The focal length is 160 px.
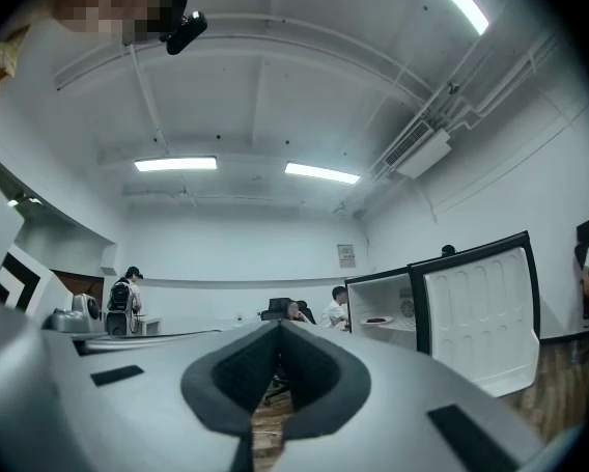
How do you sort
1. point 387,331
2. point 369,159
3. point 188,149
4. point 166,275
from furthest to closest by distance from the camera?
point 369,159
point 166,275
point 188,149
point 387,331

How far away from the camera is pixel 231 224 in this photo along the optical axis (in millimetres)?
2951

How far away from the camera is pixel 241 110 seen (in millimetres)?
1678

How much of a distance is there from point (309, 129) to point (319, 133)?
0.18 meters

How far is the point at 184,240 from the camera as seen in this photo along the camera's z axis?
2.58 metres

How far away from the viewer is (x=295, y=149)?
7.965ft

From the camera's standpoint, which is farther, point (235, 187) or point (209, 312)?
point (235, 187)

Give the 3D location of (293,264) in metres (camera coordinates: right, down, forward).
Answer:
(-0.007, 0.550, 3.039)

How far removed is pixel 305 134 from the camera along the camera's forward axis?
7.122 feet

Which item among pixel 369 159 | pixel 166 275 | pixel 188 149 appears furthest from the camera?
pixel 369 159

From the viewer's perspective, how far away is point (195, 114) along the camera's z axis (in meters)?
1.55

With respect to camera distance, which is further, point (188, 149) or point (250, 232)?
point (250, 232)

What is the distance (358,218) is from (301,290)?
7.808 ft

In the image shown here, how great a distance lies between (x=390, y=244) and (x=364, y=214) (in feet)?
3.55

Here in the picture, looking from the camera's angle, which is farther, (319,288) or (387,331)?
(319,288)

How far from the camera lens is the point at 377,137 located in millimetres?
2253

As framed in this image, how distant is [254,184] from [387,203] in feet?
9.16

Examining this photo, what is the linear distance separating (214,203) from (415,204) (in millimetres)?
3912

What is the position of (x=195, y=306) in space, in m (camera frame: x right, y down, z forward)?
(-1.751, 1.249, 2.306)

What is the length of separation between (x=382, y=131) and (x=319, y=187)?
5.048ft

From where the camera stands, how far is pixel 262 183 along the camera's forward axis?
9.521 ft

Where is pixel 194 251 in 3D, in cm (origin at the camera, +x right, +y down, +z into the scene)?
(-186.5, 27.6, 257.8)

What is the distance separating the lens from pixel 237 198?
2.98 metres
